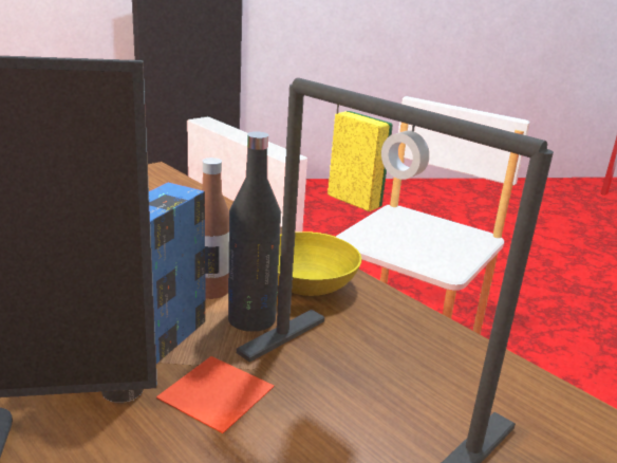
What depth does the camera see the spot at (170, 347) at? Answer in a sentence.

The photo places the spot at (170, 347) at a depth of 89.8 centimetres.

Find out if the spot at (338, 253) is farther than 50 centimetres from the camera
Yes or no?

Yes.

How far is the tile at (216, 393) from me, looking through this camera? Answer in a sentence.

From the lens, the tile at (216, 393) is about 82.3 centimetres away.

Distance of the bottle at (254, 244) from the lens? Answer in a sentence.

The estimated depth of the bottle at (254, 244) from the camera is 89.9 centimetres.

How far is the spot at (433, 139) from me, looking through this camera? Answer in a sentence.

The range from the camera to the spot at (433, 139) is 208.2 centimetres.

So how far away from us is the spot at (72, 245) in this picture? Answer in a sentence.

The distance from the camera to the spot at (72, 245) is 59.9 centimetres.

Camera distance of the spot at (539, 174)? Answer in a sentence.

The spot at (539, 174) has a depth from the camera of 59.7 centimetres.

